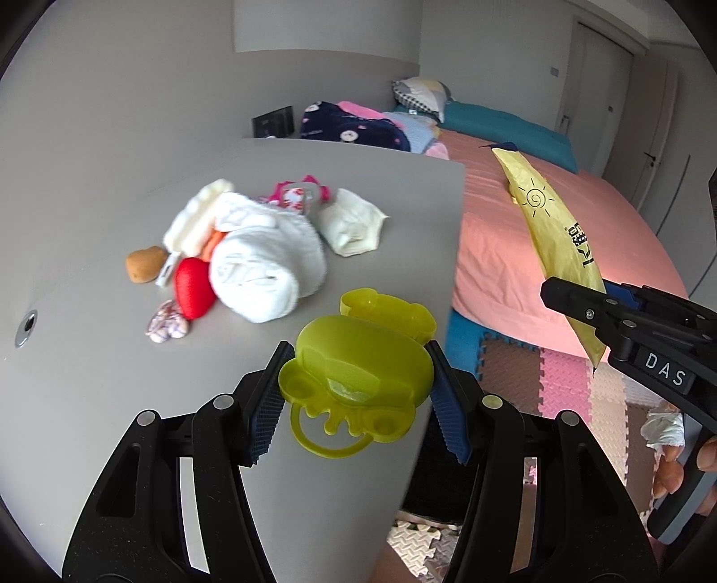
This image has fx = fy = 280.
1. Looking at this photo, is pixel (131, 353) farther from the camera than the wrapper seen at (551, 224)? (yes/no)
Yes
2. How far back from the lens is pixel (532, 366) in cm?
95.8 centimeters
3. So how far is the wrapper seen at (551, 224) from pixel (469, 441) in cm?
11.8 centimeters
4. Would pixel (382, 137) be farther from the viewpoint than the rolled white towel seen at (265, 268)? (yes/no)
Yes
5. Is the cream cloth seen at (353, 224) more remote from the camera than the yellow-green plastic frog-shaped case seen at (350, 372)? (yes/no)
Yes
